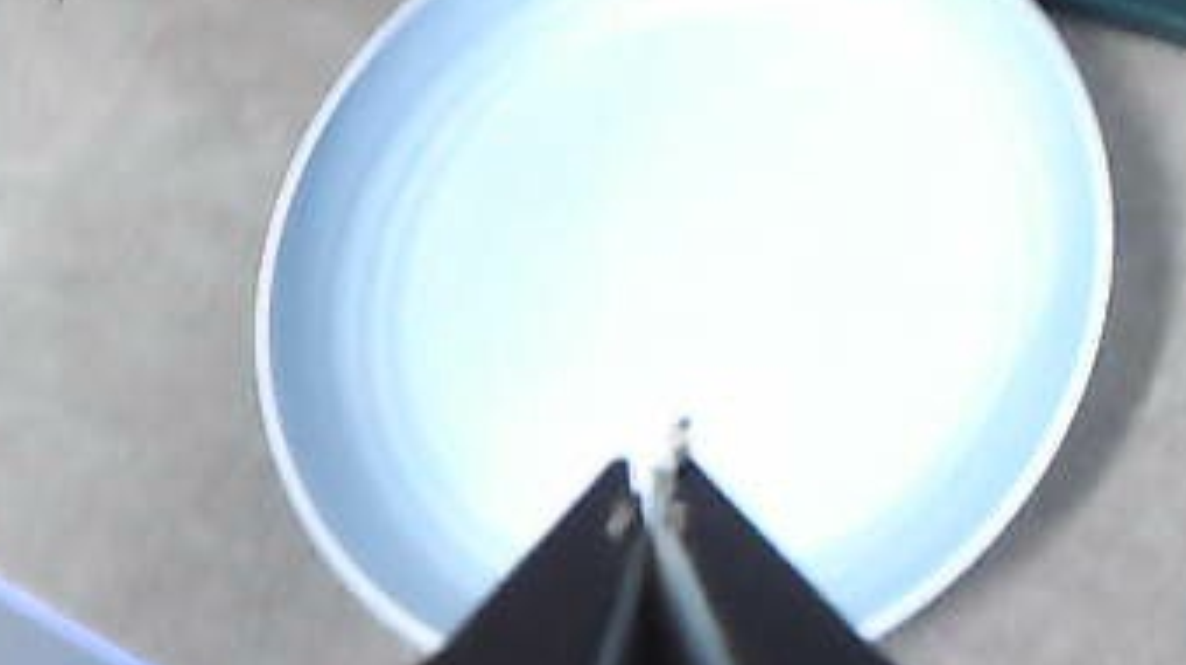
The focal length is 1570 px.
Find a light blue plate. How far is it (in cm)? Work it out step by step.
Location: (729, 148)
Edge pixels: (265, 262), (1111, 242)
Span in the image = sqrt((1111 - 265)^2 + (262 - 242)^2) = 846 px
Real span: about 19.7 cm
Distance from the camera = focal length * real span / span in the image = 1570 * 19.7 / 846 = 36.6 cm
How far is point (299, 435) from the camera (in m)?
0.366
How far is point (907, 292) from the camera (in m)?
0.358
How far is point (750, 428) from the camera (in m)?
0.357
